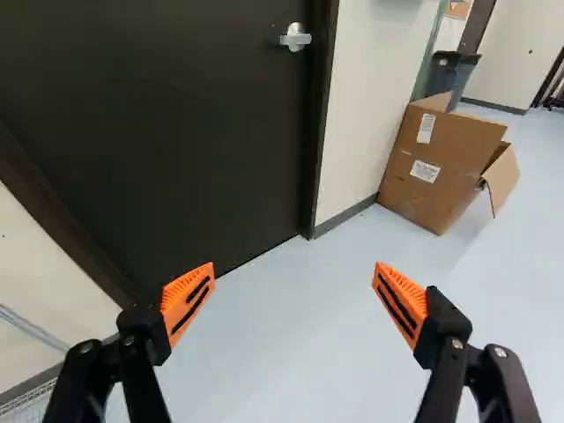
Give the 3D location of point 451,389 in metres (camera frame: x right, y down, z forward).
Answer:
(0.066, 0.070, 0.083)

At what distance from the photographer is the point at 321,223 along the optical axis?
123.7cm

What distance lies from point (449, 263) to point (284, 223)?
91.6 cm

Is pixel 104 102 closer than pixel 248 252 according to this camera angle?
Yes

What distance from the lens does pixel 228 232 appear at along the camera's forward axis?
94.4 cm

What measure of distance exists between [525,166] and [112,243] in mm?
3304

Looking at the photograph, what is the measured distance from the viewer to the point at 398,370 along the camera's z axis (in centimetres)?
74.1

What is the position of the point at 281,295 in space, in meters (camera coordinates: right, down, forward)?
(-0.041, 0.347, 0.957)

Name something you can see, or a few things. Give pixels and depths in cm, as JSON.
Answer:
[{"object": "lever handle", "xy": [294, 38], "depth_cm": 63.4}]

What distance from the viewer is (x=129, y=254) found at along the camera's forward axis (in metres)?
0.722

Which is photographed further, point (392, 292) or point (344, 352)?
point (344, 352)

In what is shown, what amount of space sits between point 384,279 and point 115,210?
30.27 inches

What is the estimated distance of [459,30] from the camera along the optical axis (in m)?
3.230

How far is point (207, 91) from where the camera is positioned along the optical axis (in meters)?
0.627

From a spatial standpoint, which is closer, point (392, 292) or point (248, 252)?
point (392, 292)

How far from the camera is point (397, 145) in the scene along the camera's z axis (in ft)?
4.240

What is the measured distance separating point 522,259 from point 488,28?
4367 millimetres

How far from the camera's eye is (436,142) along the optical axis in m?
1.121
